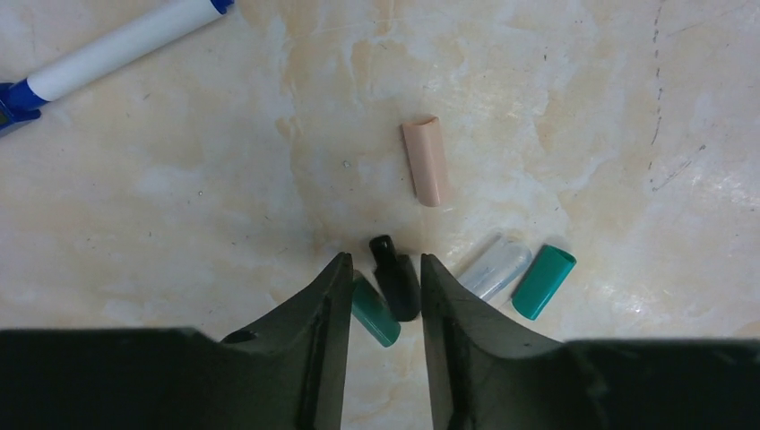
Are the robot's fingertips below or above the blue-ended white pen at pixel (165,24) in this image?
Below
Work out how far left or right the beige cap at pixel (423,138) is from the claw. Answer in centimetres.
Right 1.3 centimeters
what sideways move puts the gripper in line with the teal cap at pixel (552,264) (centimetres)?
Right 6.6 centimeters
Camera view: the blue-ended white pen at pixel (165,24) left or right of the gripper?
Left
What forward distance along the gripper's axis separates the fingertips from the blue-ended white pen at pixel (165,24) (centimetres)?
Around 3.8 centimeters
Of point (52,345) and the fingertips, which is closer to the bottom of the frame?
Point (52,345)
